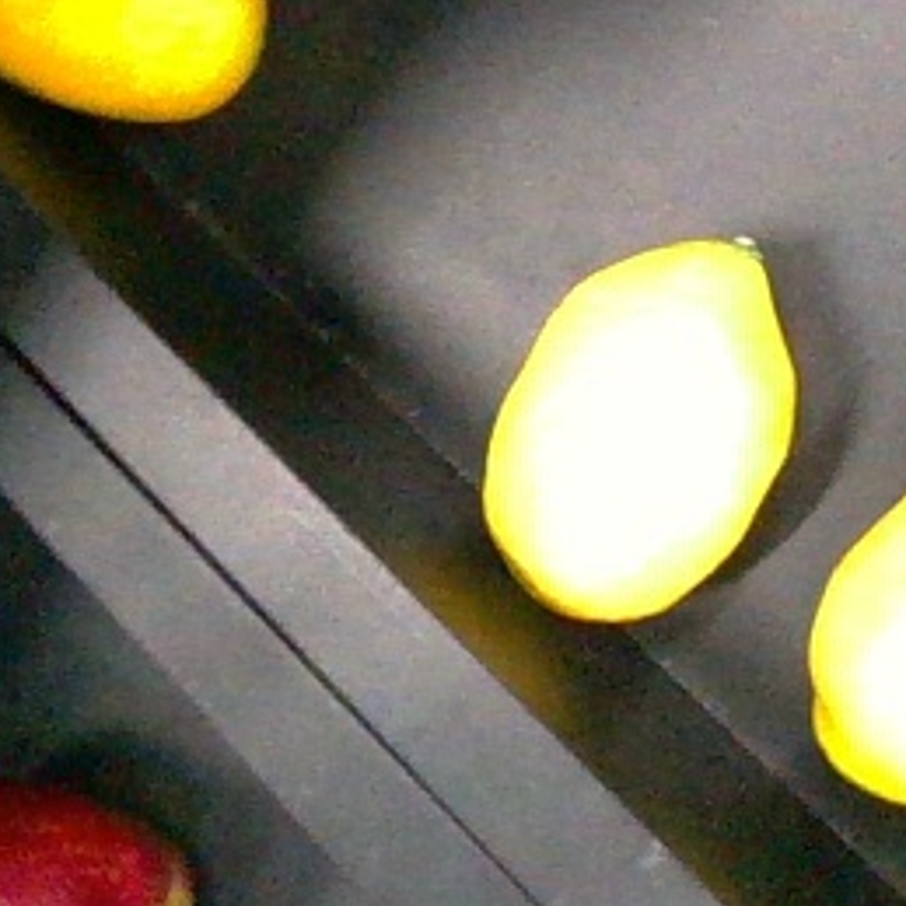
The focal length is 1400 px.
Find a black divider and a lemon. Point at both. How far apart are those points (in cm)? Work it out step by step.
Black divider: pixel (222, 487), depth ~ 28.1 cm
Lemon: pixel (638, 428), depth ~ 26.6 cm
Offset across the image ~ 8.2 cm
Depth offset = 28.1 - 26.6 = 1.5 cm
Total distance = sqrt(offset across the image**2 + depth offset**2) = sqrt(8.2**2 + 1.5**2) = 8.3 cm
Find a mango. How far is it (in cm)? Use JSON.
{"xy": [110, 1], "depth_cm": 32.4}
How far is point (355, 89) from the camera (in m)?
0.345
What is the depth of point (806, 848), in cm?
28.4
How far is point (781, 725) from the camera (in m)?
0.305
